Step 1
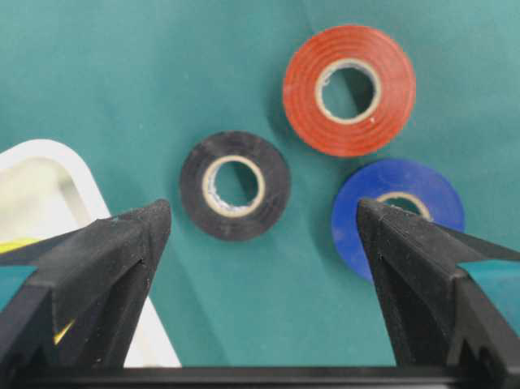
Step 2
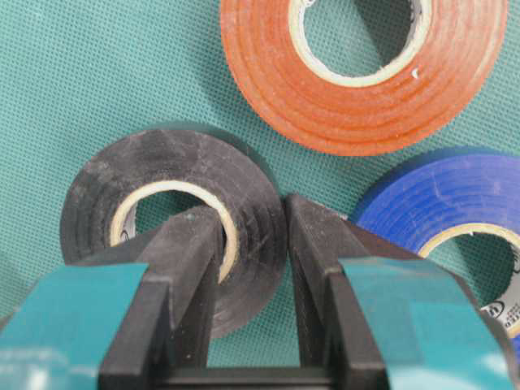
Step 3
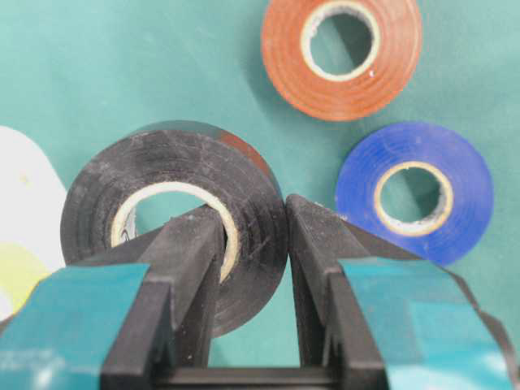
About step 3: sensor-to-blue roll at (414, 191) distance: 26.9 centimetres.
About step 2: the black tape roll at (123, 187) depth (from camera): 13.9 centimetres.
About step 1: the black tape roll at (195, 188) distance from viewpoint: 31.9 centimetres.
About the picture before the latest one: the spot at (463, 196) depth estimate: 14.3 centimetres.
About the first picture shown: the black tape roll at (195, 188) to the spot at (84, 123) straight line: 9.1 centimetres.
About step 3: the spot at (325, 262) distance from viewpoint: 9.6 centimetres.
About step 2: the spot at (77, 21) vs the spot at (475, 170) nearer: The spot at (475, 170).
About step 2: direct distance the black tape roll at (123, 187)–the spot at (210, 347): 7.7 centimetres.
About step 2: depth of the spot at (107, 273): 8.9 centimetres.
